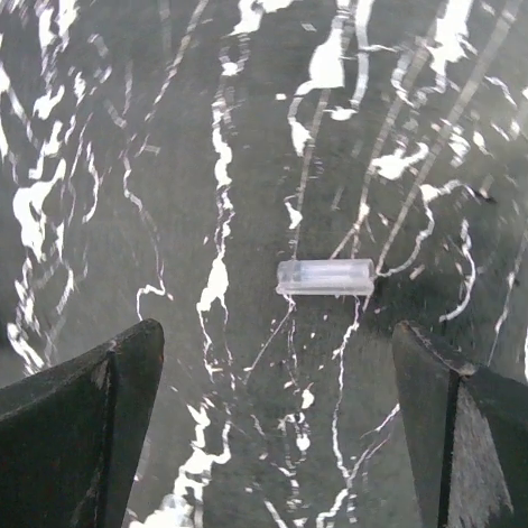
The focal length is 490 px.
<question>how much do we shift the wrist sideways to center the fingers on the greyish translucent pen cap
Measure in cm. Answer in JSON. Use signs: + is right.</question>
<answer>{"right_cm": 1}</answer>
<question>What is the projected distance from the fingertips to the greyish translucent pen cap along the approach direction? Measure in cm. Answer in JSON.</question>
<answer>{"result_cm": 5}</answer>
